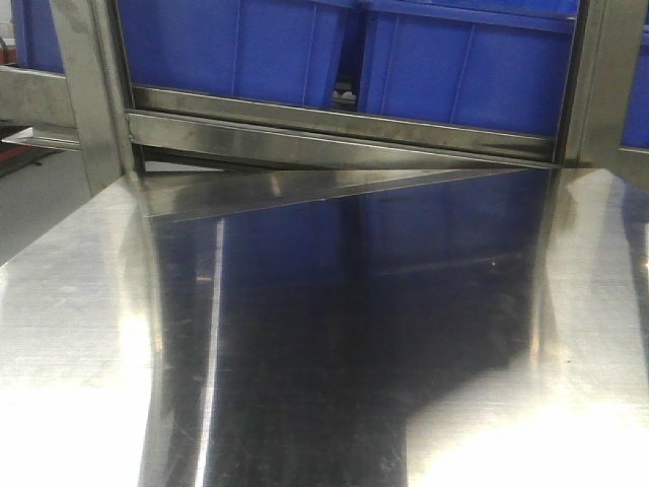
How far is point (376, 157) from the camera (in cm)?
66.2
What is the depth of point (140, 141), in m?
0.658
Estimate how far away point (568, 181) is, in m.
0.661
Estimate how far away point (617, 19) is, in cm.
58.4
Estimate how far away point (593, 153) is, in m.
0.645
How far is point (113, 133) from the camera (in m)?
0.648
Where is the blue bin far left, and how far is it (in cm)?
(38, 43), 70.4 cm
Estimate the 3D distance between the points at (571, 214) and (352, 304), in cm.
45.2
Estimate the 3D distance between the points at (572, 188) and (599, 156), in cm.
5.0
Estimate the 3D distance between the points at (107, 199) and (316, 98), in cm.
32.1
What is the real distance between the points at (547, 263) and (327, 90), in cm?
39.9
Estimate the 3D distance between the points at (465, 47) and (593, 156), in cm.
22.2
